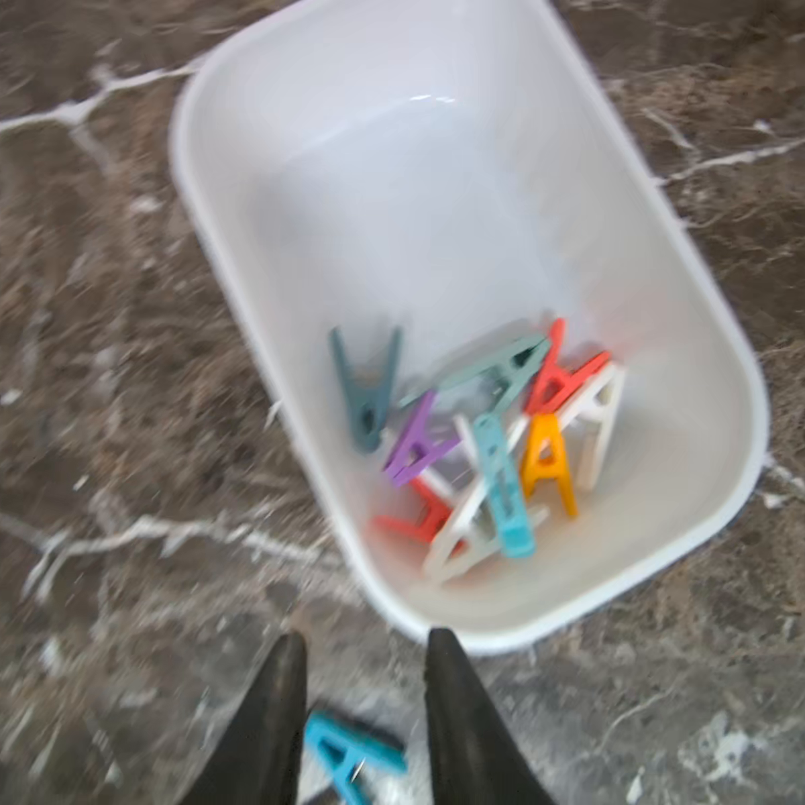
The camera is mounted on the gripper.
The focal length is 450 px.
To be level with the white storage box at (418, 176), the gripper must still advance 20.6 cm.
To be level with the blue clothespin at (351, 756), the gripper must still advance 5.3 cm.
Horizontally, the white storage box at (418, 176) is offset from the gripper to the right.
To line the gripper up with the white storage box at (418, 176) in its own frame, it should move 2.7 cm to the right and 8.0 cm up.
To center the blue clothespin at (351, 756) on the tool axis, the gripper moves 0.6 cm to the left and 13.7 cm down.
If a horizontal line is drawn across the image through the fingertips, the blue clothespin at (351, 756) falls below it.
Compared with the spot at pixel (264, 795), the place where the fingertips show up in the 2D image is higher.
